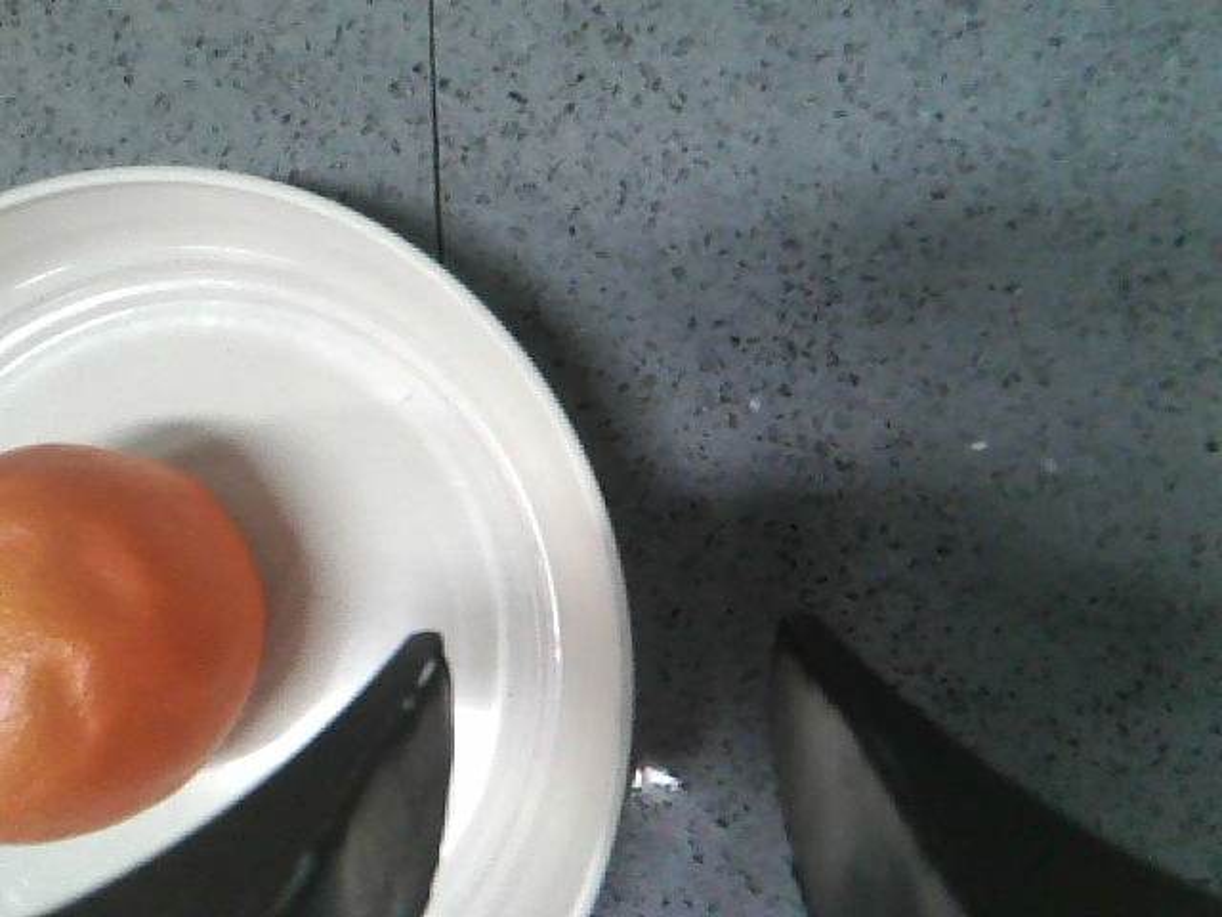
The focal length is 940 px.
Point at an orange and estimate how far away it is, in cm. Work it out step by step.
Position in the image: (134, 616)
Endpoints: (132, 455), (132, 812)
Span in the image = 812 - 455 = 357 px
Actual span ≈ 6.3 cm
Distance = focal length · actual span / span in the image = 940 · 6.3 / 357 = 16.6 cm
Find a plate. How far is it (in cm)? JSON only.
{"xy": [226, 325], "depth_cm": 20.7}
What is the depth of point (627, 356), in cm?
20.2
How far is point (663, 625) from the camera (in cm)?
19.5
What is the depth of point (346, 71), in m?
0.216
